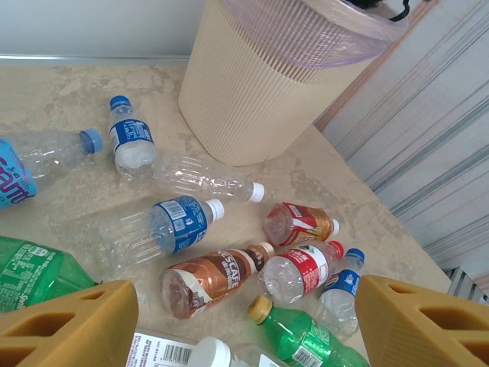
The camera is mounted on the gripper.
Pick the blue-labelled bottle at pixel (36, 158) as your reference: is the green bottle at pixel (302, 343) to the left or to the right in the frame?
right
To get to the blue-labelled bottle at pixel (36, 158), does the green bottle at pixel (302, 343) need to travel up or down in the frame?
up
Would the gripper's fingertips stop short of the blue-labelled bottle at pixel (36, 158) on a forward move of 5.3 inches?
yes
